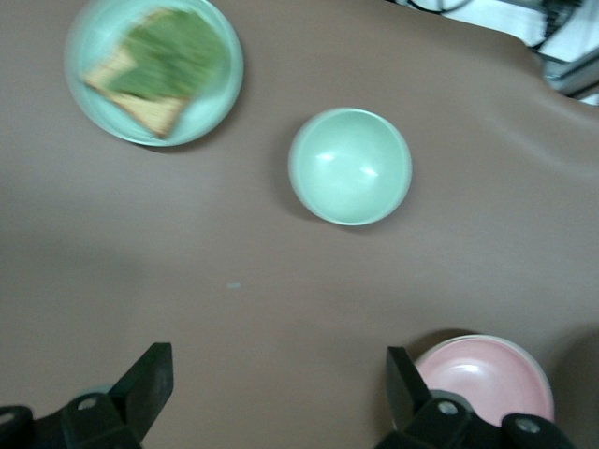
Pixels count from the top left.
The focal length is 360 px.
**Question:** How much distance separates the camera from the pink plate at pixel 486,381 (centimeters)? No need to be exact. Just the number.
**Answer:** 45

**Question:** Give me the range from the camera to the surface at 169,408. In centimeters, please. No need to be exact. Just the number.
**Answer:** 45

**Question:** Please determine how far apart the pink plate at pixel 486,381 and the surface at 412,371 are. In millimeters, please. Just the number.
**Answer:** 404

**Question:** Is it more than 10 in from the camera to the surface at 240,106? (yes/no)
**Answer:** yes

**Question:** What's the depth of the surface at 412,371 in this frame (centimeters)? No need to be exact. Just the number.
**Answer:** 13

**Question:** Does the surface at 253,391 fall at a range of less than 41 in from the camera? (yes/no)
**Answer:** yes

